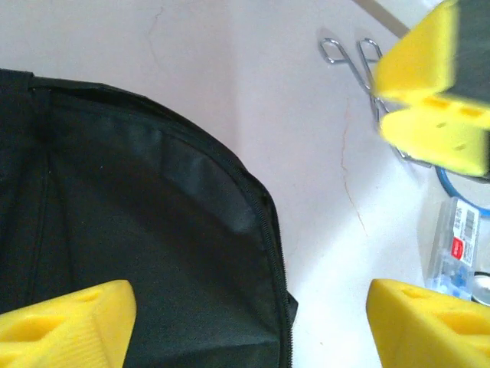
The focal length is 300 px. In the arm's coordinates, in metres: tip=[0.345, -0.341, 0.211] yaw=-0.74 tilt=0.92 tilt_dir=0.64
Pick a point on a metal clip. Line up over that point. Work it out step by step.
Metal clip: at (355, 71)
Spot straight below the gripper: (204, 314)
Offset right in the image ≈ 0.202 m
Offset up in the image ≈ 0.319 m
Image right, in the arm's axes = (cos(yaw), sin(yaw)) = (cos(-0.74), sin(-0.74)) = (0.738, -0.674)
Image up, in the arm's axes = (-sin(yaw), cos(yaw)) = (0.674, 0.738)
Move = offset right × image right + offset up × image up = 0.202 × (0.738, -0.674) + 0.319 × (0.674, 0.738) = (0.364, 0.099) m
Target = tip + move = (0.345, -0.341) + (0.364, 0.099) = (0.709, -0.242) m
Length of the move = √(0.364² + 0.099²) = 0.377 m
Lined up before moving (within 0.02 m)? 0.377 ≥ 0.02, so no
